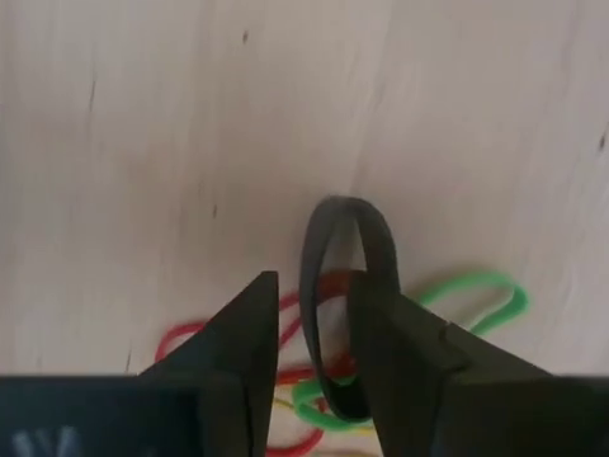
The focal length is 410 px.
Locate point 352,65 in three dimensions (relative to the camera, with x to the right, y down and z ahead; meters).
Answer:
(0.012, -0.041, 0.106)

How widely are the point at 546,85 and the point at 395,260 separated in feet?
0.197

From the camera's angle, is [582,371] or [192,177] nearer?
[192,177]

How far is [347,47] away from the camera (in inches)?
4.12

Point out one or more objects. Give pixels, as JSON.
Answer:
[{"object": "black band", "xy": [314, 319]}]

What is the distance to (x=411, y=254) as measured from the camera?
4.76 inches

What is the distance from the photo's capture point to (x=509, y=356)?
6.8 centimetres

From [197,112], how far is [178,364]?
69 mm

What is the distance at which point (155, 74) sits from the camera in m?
0.101

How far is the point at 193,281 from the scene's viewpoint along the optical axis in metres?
0.117

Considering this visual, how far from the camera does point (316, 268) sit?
4.31 inches

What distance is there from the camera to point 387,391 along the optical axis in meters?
0.081

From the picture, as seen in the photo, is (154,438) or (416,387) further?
(416,387)

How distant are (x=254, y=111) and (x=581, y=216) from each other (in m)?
0.097

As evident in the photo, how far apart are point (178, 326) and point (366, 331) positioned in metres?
0.059

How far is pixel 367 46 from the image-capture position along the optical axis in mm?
105

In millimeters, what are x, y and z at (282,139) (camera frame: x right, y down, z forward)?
(-6, -24, 109)

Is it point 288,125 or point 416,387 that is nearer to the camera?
point 416,387
